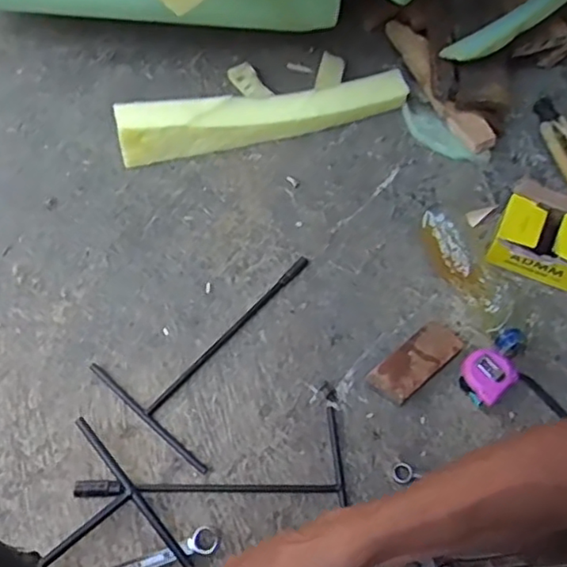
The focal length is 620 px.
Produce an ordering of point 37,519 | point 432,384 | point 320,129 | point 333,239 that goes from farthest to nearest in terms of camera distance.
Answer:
point 320,129, point 333,239, point 432,384, point 37,519

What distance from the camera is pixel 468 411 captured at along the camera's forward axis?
2.349ft

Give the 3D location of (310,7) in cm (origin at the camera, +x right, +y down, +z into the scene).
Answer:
(3.8, -39.5, 90.7)

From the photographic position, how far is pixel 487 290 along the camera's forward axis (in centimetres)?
75.5

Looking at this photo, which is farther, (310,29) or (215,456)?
(310,29)

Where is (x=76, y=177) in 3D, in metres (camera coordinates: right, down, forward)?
(-0.285, -0.145, 0.858)

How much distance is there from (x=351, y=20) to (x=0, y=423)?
746 mm

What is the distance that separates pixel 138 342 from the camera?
735mm

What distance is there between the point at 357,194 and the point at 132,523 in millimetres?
505

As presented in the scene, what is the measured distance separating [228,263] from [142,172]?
18.8 cm

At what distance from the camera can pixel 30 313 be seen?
75.0cm

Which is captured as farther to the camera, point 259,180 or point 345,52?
point 345,52

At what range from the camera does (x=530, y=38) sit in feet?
3.176

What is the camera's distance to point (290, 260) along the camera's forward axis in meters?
0.805

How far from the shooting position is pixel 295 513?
2.119 ft

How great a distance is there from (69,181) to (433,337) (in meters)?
0.525

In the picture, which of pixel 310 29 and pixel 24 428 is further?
pixel 310 29

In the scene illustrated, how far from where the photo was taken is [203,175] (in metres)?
0.874

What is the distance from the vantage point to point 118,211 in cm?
83.1

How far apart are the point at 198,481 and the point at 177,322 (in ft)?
0.630

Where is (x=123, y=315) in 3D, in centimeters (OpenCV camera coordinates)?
(-19.4, 3.9, 75.1)

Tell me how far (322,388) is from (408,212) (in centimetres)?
28.7

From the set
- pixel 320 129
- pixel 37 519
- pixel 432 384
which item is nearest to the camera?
pixel 37 519
